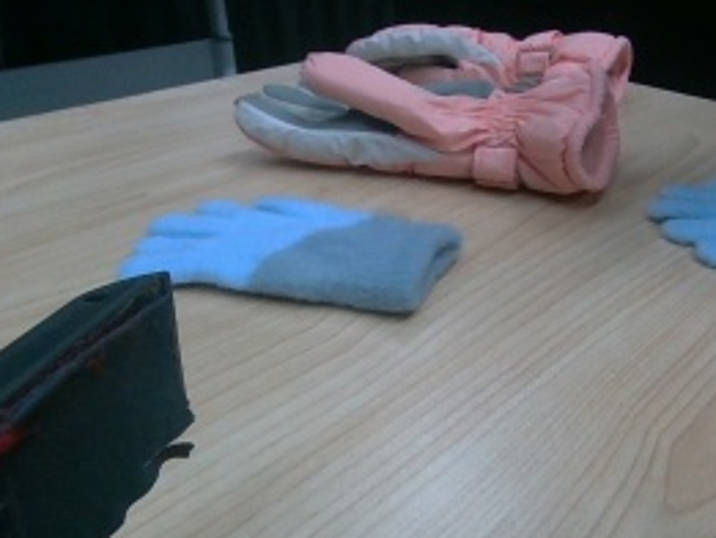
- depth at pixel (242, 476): 0.163 m
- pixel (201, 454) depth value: 0.171 m
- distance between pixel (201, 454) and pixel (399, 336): 0.076 m
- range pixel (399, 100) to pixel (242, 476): 0.209 m
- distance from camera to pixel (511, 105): 0.304 m
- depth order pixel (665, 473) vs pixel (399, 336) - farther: pixel (399, 336)
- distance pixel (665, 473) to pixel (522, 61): 0.327 m
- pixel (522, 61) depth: 0.409 m
